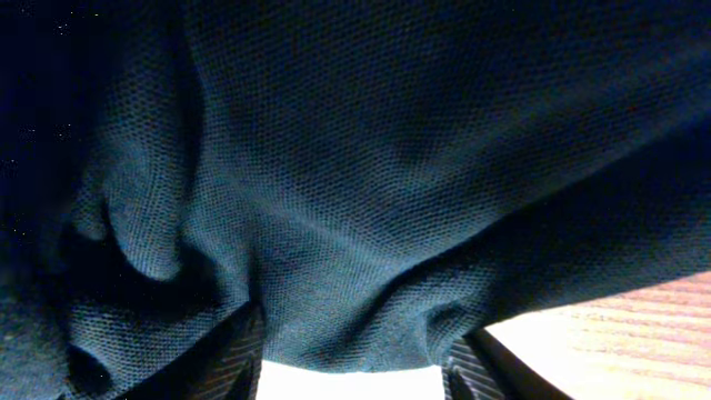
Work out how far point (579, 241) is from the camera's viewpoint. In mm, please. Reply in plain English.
From the viewpoint of this photo, point (579, 241) is 66 mm away.

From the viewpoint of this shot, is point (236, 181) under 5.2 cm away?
No.

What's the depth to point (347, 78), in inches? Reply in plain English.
The camera sees point (347, 78) at a depth of 2.1 in.

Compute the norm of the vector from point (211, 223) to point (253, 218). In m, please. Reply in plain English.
Point (211, 223) and point (253, 218) are 0.009 m apart.

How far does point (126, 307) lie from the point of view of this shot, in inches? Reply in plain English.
Point (126, 307) sits 2.9 in from the camera.

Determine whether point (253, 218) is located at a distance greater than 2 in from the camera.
Yes.

